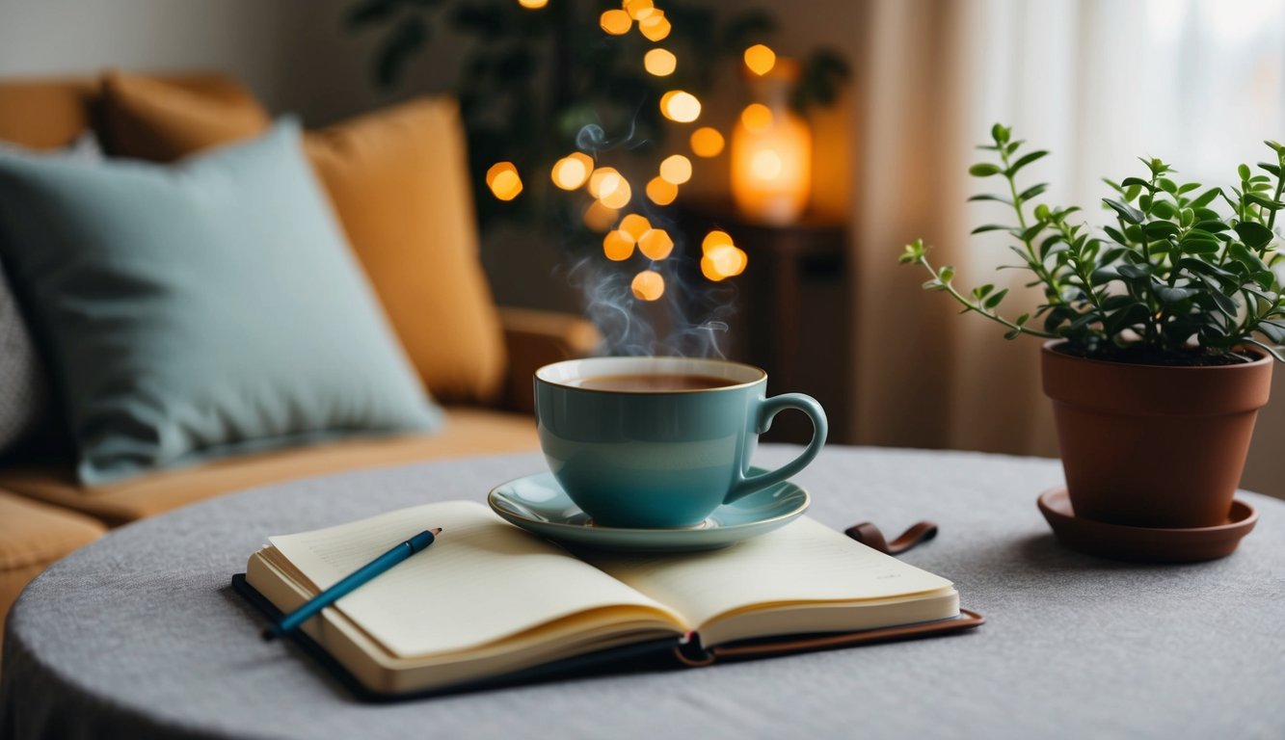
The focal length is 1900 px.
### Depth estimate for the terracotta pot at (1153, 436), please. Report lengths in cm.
95.0

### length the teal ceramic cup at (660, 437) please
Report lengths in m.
0.136

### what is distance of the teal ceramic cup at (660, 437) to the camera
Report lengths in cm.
89.9

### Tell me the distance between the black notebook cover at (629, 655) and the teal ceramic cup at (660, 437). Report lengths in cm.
13.1

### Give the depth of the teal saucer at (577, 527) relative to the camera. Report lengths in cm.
90.0

